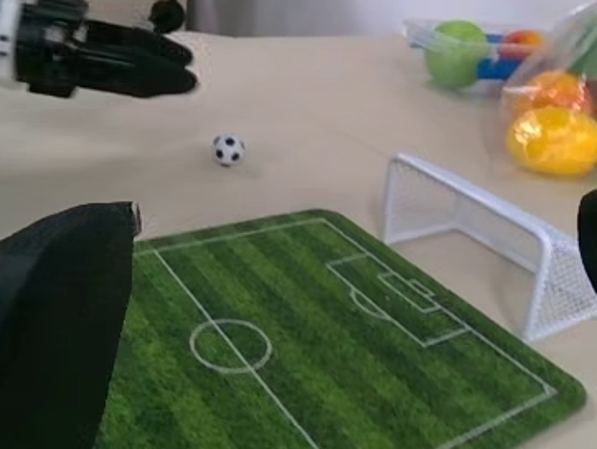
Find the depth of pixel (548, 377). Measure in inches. 10.7 inches.
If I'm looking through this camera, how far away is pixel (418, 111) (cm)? 62.5 centimetres.
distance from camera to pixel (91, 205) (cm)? 9.2 centimetres.
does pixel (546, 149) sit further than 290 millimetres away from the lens Yep.
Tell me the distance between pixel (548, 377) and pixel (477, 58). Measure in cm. 46.4 centimetres.
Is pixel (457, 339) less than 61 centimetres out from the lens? Yep.
